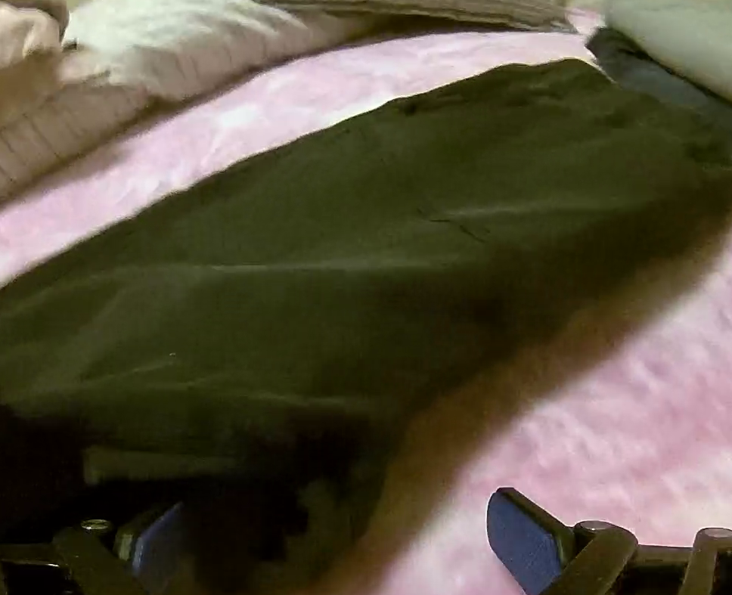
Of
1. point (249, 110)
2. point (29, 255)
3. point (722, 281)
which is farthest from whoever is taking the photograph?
point (249, 110)

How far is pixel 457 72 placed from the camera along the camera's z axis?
548 millimetres

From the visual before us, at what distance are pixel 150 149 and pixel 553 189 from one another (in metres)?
0.395

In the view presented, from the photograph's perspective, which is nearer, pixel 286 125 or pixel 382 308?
pixel 382 308

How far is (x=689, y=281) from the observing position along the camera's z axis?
0.820ft

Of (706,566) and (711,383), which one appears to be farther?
(711,383)

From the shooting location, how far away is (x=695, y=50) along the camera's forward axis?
38.2cm

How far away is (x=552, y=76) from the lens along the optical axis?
337 mm

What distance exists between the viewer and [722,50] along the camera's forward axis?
1.154 ft

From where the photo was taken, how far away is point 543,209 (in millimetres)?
204

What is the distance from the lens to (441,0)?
2.110 ft

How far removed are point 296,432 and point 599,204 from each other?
143 millimetres

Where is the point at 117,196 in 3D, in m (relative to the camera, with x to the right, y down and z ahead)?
(-0.196, -0.085, 0.425)

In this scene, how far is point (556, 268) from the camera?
191 millimetres

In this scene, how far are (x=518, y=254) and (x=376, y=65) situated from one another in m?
0.471

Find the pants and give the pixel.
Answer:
(420, 261)

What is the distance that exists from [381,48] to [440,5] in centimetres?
9.9

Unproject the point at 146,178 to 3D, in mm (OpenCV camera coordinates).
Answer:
(-177, -101, 440)
